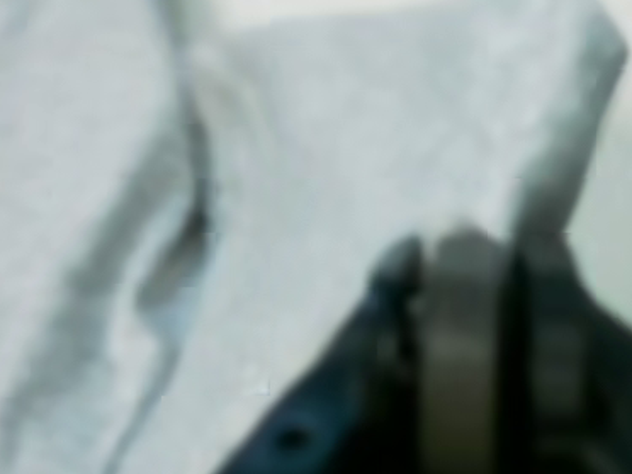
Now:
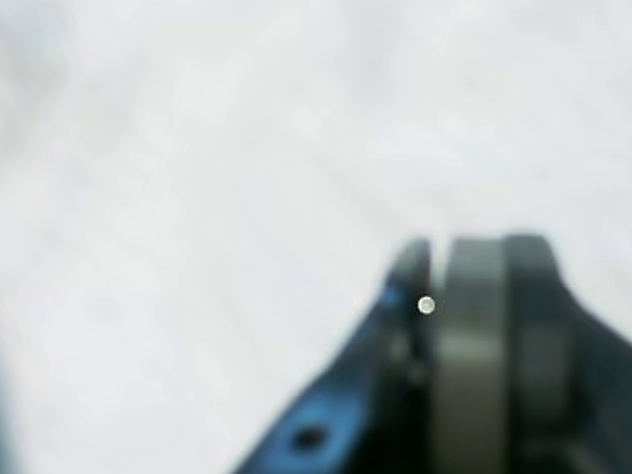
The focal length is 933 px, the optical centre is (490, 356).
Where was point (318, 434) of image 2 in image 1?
on the gripper
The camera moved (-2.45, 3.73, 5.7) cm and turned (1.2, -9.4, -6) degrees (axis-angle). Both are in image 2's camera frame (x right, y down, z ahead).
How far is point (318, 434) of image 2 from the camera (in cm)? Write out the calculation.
In image 1: it moves with the camera, so can't triangulate
Depth ≈ 8.7 cm
